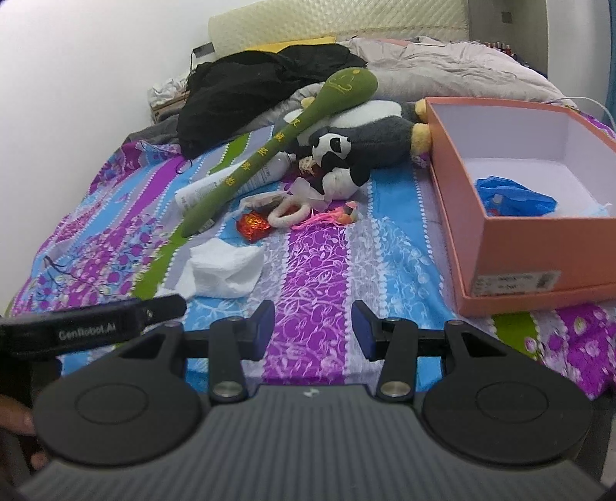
Locate the crinkled blue plastic bag and estimate the distance from the camera (mm).
(514, 196), 272 millimeters

